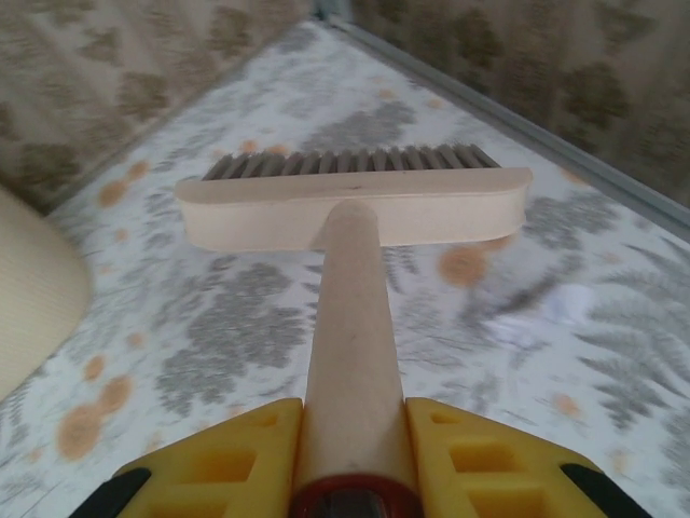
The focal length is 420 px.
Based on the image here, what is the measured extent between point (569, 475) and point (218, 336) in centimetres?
35.4

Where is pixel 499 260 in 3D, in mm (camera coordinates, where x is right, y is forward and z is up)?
(128, 355, -2)

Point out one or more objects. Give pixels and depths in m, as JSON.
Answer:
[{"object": "pale wooden brush", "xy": [350, 210], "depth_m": 0.161}]

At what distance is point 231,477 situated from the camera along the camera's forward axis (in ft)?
0.25

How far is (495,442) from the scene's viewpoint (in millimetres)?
73

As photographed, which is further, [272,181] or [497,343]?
[497,343]

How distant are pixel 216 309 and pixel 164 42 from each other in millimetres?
347

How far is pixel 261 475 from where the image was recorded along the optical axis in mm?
65

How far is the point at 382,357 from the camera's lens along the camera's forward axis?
9.6cm

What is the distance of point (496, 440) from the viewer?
0.07 m

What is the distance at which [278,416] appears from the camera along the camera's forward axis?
8.3 cm

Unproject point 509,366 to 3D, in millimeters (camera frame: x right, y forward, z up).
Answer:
(121, 316, -81)

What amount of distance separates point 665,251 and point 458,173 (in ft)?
0.83

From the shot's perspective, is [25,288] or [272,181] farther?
[25,288]

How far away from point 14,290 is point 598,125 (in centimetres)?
54.5

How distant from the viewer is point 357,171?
0.665ft

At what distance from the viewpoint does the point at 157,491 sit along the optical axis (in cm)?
6.1

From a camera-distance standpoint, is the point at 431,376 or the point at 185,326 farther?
the point at 185,326
